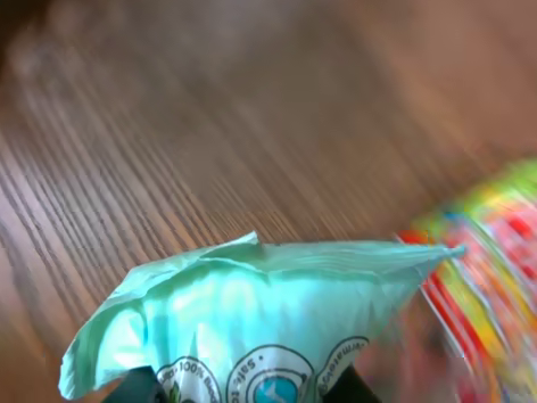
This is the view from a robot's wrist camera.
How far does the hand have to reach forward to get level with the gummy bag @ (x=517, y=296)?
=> The gummy bag @ (x=517, y=296) is 7.4cm ahead.
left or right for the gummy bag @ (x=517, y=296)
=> My answer: right.
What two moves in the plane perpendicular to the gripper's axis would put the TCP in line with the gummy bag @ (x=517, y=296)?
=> It's 13.6cm to the right and 5.3cm down in the gripper's frame.
